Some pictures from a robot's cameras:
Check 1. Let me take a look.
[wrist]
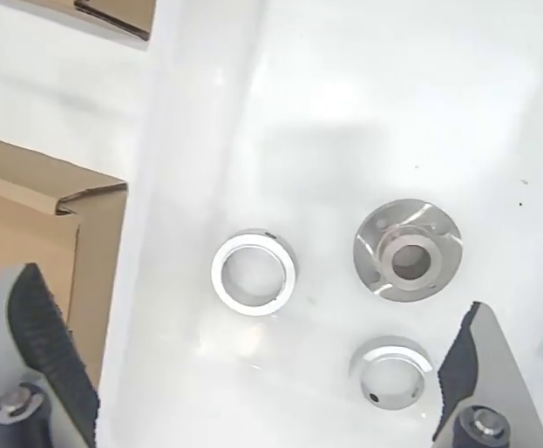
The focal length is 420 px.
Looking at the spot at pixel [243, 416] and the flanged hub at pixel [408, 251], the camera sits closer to the flanged hub at pixel [408, 251].
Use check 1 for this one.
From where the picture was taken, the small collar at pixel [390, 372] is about 24.0 cm away.
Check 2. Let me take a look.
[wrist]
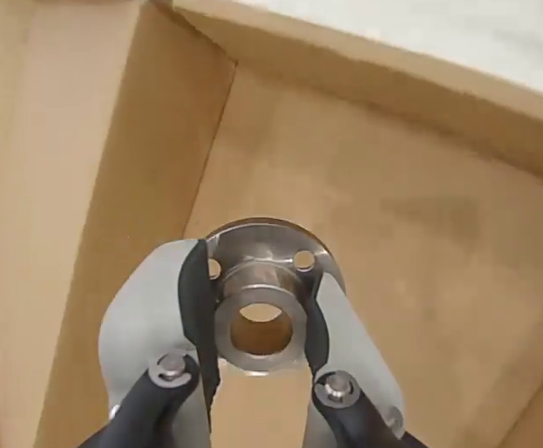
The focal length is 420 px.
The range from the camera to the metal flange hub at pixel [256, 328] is 12.7 cm.
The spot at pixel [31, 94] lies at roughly 29.2 cm from the camera.
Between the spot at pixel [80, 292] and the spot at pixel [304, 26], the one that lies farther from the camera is the spot at pixel [80, 292].
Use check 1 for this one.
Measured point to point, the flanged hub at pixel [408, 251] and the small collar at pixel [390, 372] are 7.8 cm apart.
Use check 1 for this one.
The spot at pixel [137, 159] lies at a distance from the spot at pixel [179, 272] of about 7.1 cm.
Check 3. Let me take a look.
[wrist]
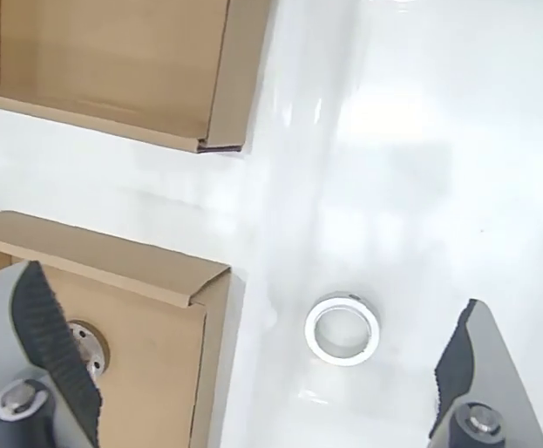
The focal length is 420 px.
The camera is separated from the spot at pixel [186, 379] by 32.5 cm.
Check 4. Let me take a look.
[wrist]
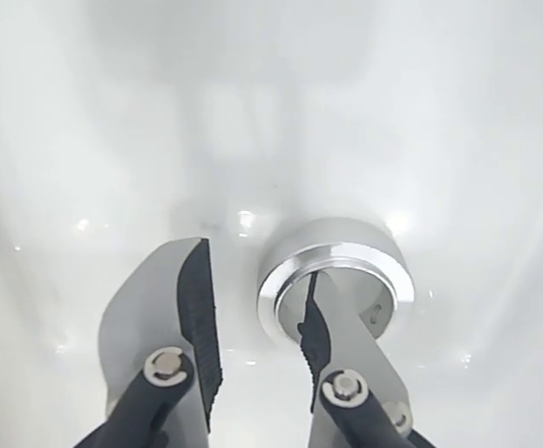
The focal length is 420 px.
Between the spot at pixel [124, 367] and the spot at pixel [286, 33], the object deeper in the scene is the spot at pixel [286, 33].
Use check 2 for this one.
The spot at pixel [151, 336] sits 8.9 cm from the camera.
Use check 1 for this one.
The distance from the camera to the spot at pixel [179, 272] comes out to 25.8 cm.
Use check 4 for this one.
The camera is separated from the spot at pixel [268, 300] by 13.0 cm.
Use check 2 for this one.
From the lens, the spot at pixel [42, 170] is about 25.1 cm away.
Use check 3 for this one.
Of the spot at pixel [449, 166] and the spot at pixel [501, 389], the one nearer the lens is the spot at pixel [501, 389].
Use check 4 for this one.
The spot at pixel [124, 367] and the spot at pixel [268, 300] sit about 5.4 cm from each other.
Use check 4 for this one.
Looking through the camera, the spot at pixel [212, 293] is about 11.7 cm away.
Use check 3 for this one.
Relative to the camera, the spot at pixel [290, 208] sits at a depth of 28.3 cm.
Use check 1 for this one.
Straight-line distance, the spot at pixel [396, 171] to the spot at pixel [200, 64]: 11.9 cm.
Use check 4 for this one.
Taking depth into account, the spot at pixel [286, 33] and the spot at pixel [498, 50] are 5.2 cm apart.
